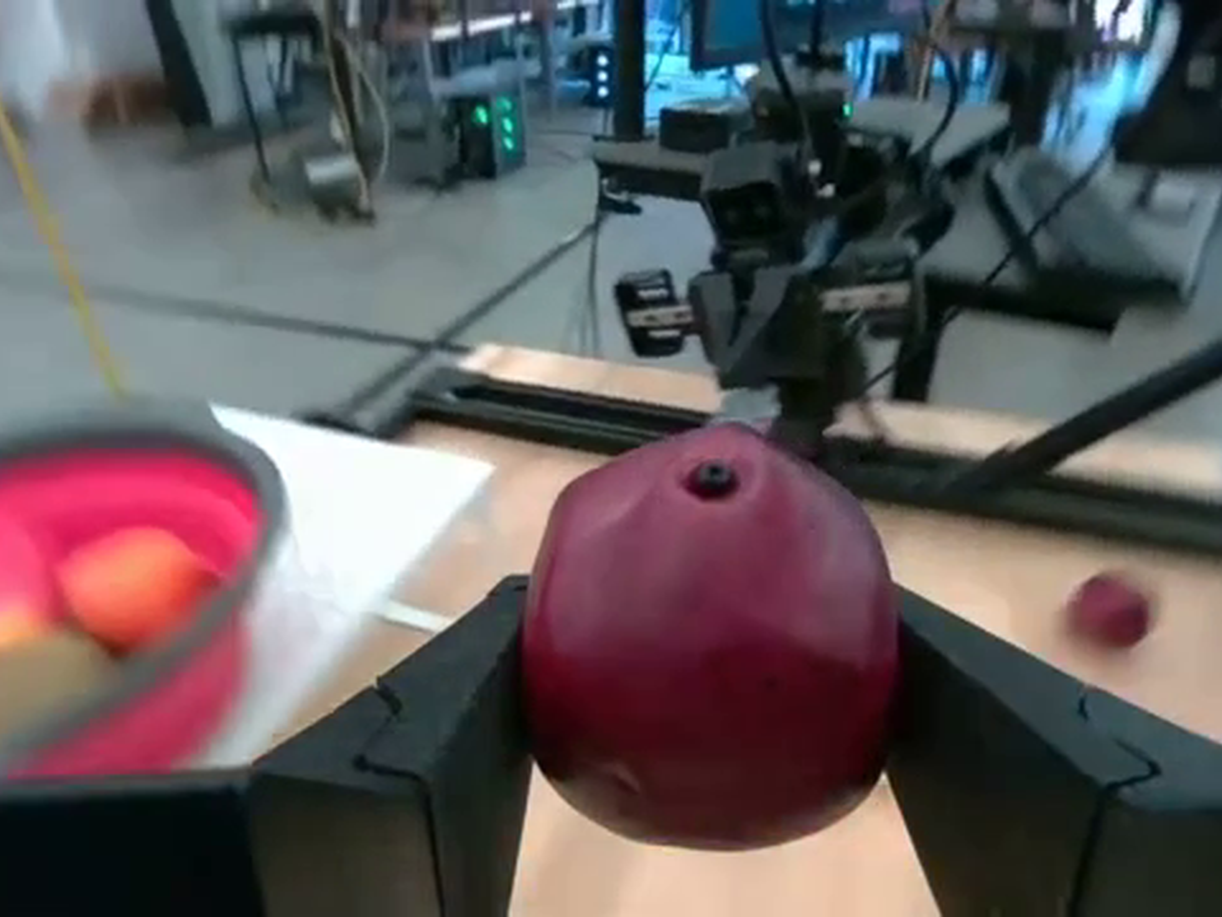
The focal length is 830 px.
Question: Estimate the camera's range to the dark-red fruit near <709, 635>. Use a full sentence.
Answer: Looking through the camera, the dark-red fruit near <709, 635> is about 8.2 cm away.

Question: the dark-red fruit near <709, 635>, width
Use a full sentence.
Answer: The dark-red fruit near <709, 635> is approximately 4.0 cm in width.

